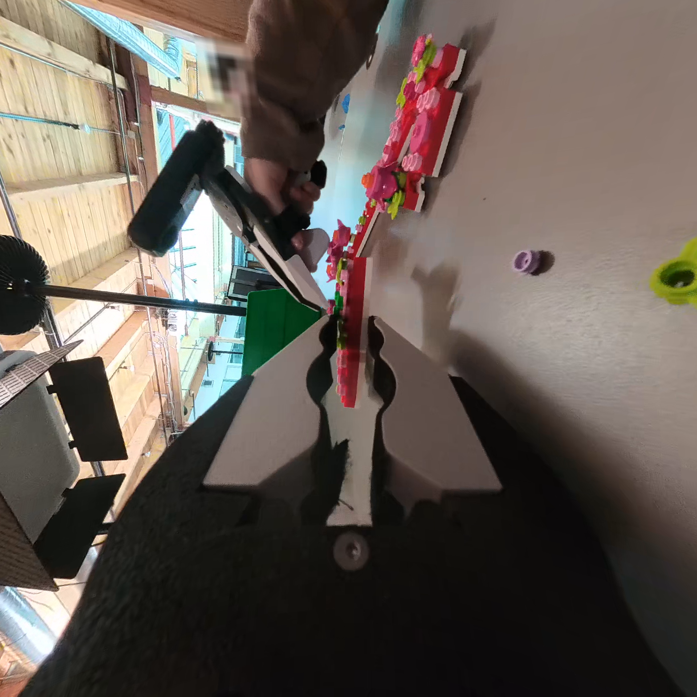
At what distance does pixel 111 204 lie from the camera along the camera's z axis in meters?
4.715

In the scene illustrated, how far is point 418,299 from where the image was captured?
15.7 cm

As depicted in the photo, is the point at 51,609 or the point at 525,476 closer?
the point at 525,476

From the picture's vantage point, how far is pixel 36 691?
0.129 ft

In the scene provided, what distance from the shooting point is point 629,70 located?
6.8 cm

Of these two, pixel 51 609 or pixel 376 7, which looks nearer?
pixel 376 7

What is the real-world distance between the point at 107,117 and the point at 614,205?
6664 mm

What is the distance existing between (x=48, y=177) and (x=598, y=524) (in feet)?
17.262

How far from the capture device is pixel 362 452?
0.218 m

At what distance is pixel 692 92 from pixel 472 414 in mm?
80

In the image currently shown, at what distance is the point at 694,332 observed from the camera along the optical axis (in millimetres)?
54

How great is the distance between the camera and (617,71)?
7.1 cm

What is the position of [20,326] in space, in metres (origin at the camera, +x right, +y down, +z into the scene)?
(-1.405, -0.096, 1.251)

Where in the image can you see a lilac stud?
(528, 261)

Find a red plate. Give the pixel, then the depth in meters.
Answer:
(354, 331), 0.140 meters

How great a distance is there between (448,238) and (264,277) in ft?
5.845

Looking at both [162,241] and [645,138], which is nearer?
[645,138]

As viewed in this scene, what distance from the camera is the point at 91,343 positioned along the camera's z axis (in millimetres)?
4510

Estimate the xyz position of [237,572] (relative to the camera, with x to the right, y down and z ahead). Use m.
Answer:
(-0.018, 0.036, 0.047)
